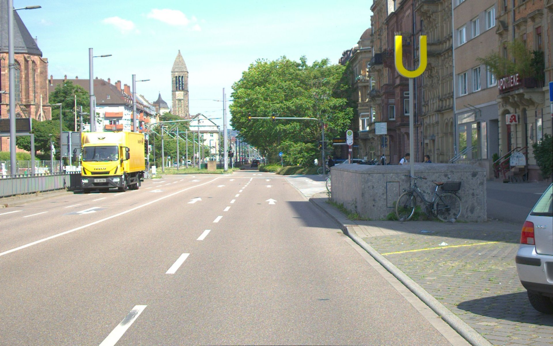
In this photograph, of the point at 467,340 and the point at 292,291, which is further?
the point at 292,291

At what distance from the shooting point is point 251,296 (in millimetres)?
11026

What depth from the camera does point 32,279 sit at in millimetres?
12457

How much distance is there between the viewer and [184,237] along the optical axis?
19422 mm

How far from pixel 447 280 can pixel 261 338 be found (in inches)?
179

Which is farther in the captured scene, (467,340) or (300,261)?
(300,261)

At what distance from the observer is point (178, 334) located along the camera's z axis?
8.62 meters

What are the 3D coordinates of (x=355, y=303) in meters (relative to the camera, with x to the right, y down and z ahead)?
(0.86, 1.42, 10.56)

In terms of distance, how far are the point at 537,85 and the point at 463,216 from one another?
83.2ft

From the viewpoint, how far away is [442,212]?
23.7 meters

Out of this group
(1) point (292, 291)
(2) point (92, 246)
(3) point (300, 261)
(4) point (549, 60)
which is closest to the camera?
(1) point (292, 291)

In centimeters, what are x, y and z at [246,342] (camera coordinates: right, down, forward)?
(-23, 144, 830)

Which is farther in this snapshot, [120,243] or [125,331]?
[120,243]

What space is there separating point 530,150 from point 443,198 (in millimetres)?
27505

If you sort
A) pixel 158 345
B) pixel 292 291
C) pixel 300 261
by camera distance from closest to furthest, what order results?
pixel 158 345
pixel 292 291
pixel 300 261

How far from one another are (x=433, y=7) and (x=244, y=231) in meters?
57.2

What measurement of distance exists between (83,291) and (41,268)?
8.60 ft

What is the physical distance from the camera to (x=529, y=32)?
51.5 meters

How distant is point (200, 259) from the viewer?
49.7 ft

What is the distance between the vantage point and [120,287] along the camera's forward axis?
11.7 metres

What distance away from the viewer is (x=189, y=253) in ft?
52.7

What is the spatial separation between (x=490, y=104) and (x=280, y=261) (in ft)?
158

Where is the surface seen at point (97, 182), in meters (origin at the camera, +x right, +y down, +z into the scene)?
(-9.42, 0.68, 52.41)
